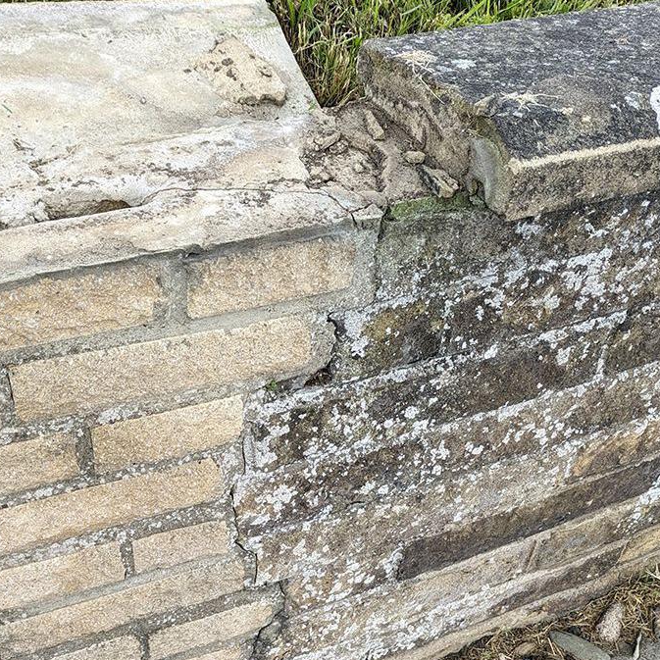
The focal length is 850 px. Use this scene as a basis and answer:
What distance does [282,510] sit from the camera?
5.54 ft

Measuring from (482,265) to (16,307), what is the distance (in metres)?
0.77

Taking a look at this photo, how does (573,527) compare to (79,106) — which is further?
(573,527)

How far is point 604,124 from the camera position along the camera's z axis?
4.53 ft

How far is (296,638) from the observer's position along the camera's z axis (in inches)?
78.1

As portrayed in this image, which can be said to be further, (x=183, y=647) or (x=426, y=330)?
(x=183, y=647)

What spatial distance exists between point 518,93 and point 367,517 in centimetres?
91

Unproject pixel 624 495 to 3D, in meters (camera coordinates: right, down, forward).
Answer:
(0.77, 0.44, 2.25)

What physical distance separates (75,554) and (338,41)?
1261 millimetres

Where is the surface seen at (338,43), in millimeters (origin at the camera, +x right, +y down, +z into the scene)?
(19, -656, 1963)

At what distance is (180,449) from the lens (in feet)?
4.87

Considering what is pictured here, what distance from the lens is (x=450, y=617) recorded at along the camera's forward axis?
7.37ft

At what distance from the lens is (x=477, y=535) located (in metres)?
2.04

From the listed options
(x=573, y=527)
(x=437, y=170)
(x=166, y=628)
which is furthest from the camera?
(x=573, y=527)

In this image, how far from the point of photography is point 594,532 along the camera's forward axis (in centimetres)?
230

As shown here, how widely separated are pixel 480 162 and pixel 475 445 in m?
0.68

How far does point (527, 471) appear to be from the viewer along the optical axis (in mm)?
1954

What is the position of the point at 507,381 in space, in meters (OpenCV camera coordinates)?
(0.35, 0.10, 1.72)

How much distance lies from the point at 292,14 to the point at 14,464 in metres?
1.25

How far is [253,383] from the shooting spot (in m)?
1.47

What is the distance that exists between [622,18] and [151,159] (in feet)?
3.30

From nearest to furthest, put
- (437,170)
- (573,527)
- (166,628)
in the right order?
(437,170) → (166,628) → (573,527)

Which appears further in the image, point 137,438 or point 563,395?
point 563,395
